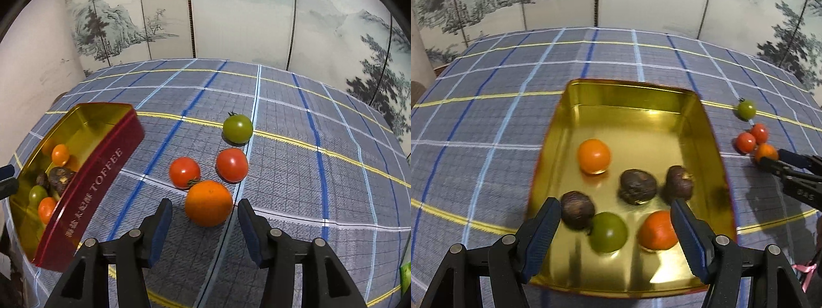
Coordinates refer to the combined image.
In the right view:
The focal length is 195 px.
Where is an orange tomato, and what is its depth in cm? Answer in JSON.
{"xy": [594, 155], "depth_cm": 19.5}
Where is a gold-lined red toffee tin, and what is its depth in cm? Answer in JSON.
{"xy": [639, 99], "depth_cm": 26.5}
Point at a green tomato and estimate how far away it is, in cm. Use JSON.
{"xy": [608, 231], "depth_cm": 14.8}
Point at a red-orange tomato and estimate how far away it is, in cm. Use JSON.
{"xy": [657, 230], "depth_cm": 15.3}
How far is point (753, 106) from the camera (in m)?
0.272
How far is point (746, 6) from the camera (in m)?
0.554
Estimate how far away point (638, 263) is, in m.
0.160
